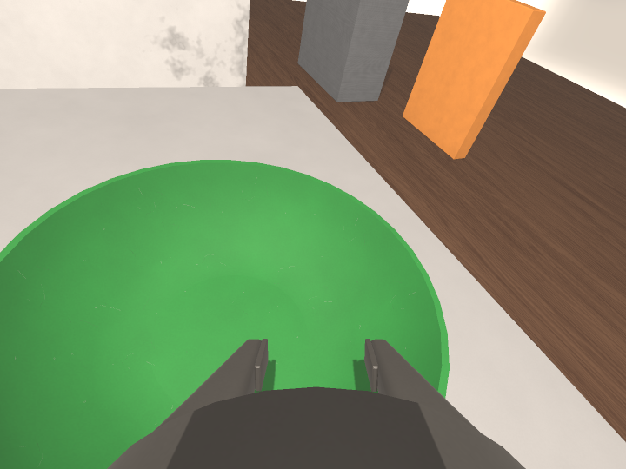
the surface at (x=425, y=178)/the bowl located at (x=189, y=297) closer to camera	the bowl located at (x=189, y=297)
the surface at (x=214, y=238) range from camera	0.20 m
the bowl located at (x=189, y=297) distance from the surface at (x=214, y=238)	0.04 m
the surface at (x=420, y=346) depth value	0.15 m
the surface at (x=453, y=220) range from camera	1.64 m
